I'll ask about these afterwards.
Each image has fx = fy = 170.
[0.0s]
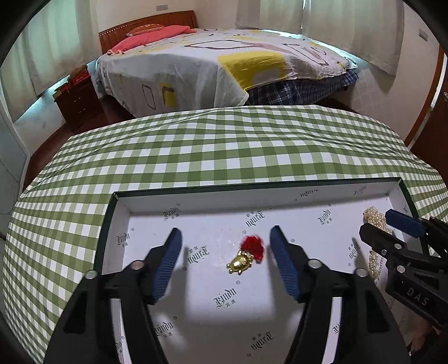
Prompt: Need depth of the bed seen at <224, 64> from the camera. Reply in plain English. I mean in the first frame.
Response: Approximately 27.2 cm.

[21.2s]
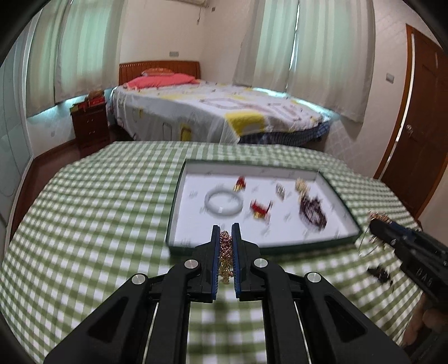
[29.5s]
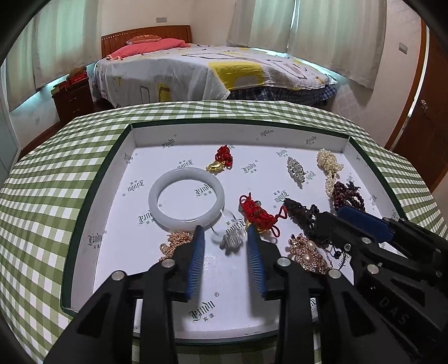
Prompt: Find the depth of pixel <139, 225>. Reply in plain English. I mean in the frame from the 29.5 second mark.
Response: Depth: 13.2 cm.

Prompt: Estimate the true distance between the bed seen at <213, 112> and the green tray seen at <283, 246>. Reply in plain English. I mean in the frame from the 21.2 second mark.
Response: Around 54.6 cm, point to point.

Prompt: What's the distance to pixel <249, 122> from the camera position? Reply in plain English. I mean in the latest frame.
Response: Approximately 20.1 cm.

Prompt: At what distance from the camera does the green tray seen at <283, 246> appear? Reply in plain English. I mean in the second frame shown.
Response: Approximately 21.2 cm.

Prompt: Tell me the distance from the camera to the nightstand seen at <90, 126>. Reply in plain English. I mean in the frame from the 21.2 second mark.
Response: Depth: 140.3 cm.

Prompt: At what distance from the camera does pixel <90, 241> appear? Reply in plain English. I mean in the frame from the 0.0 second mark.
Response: The camera is 13.7 cm from pixel <90, 241>.

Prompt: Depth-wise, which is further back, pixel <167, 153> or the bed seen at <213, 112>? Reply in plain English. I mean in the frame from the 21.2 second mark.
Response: That would be the bed seen at <213, 112>.

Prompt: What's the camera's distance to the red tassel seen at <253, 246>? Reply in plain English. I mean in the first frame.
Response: Its depth is about 12.9 cm.

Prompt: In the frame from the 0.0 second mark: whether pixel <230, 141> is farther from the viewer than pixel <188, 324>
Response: Yes.

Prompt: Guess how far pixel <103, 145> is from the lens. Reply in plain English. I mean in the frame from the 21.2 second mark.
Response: It's about 154.8 cm away.

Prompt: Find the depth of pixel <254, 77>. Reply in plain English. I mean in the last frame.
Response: Somewhere near 45.7 cm.

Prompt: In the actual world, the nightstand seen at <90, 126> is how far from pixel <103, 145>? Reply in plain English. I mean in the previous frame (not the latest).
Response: Around 31.1 cm, point to point.

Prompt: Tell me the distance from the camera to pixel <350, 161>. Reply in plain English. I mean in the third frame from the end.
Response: Close to 18.4 cm.

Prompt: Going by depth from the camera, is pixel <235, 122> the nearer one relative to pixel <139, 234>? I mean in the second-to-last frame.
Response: No.

